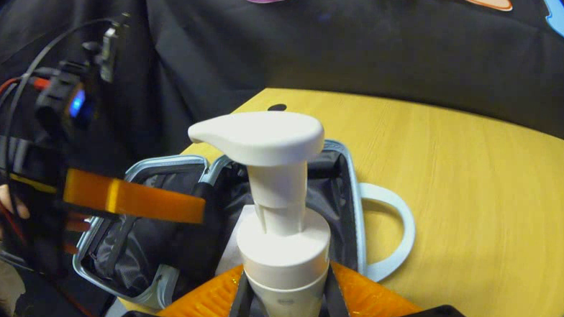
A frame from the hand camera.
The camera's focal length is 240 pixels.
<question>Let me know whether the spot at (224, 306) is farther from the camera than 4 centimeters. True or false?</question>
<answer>True.</answer>
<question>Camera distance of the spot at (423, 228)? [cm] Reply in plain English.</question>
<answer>Along the camera's viewing axis, the spot at (423, 228) is 27.6 centimeters out.</answer>
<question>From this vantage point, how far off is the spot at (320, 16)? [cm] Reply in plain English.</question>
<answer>Looking through the camera, the spot at (320, 16) is about 49.6 centimeters away.</answer>
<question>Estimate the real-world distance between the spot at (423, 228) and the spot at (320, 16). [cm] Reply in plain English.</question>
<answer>The segment joining the spot at (423, 228) and the spot at (320, 16) has a length of 59.2 centimeters.</answer>
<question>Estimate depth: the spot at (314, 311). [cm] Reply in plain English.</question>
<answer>The z-distance from the camera to the spot at (314, 311) is 12.3 centimeters.</answer>
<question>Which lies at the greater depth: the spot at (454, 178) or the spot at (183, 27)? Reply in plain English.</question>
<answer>In this photo, of the spot at (454, 178) and the spot at (183, 27), the more distant one is the spot at (183, 27).</answer>
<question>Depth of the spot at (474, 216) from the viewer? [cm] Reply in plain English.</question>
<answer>The spot at (474, 216) is at a depth of 25.7 centimeters.</answer>
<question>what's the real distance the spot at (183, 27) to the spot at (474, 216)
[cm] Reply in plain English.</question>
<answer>A string stretched from the spot at (183, 27) to the spot at (474, 216) would measure 106.5 centimeters.</answer>
